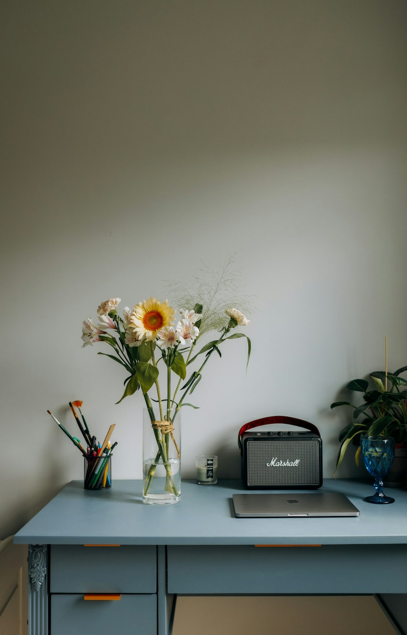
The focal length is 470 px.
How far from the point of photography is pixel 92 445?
1554mm

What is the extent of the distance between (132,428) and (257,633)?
32.8 inches

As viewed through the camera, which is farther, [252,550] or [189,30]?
[189,30]

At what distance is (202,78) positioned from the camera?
1718mm

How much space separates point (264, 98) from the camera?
1714 millimetres

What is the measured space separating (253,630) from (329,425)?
763 millimetres

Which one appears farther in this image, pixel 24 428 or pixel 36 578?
pixel 24 428

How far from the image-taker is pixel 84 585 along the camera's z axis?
1.19m

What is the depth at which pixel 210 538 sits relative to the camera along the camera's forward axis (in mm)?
1139

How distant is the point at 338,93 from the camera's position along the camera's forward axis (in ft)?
5.61

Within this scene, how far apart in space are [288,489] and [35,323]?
1.05m

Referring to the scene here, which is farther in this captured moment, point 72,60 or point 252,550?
point 72,60

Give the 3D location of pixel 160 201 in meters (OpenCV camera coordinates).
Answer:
(-0.16, -0.42, 1.71)

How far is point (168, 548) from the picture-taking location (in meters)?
1.18

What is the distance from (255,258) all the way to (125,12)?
1.03 meters

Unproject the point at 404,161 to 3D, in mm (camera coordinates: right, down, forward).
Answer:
(726, -563, 1701)

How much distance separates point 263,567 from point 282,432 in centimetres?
46

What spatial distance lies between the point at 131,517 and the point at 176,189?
110 cm

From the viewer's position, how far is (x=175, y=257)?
1.70 meters

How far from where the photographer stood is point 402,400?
5.14 ft

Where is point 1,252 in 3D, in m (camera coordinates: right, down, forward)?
(-0.73, -0.24, 1.71)
